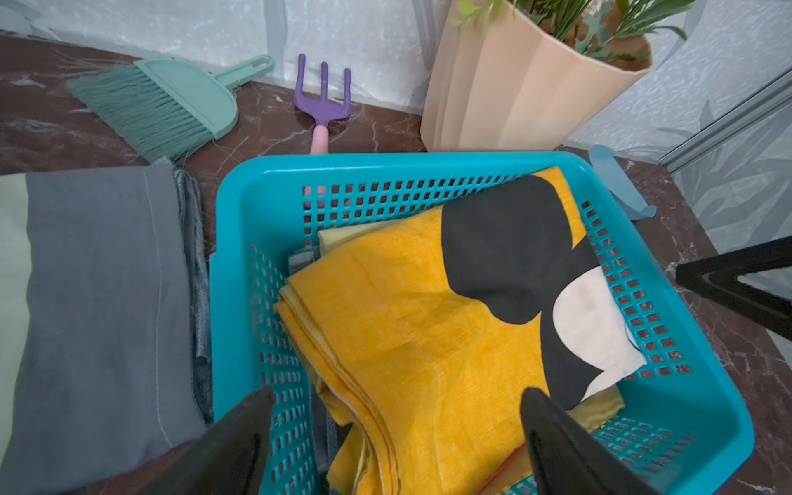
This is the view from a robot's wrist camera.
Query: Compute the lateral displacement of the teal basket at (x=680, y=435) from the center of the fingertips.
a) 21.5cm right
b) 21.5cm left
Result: a
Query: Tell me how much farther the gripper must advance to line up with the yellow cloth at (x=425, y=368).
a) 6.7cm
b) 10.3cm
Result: a
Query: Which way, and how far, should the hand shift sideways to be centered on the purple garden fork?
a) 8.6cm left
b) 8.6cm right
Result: a
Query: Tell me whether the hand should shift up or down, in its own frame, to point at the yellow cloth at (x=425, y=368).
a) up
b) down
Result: b
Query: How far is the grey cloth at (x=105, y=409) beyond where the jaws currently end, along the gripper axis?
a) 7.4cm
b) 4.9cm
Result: b
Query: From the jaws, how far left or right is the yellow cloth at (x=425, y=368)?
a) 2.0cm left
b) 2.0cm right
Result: b
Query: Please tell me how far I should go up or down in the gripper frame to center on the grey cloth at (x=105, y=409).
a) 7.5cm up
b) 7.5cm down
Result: b
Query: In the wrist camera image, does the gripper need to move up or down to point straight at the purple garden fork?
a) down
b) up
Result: b
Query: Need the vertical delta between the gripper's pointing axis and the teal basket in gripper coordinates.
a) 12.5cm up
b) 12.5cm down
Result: b
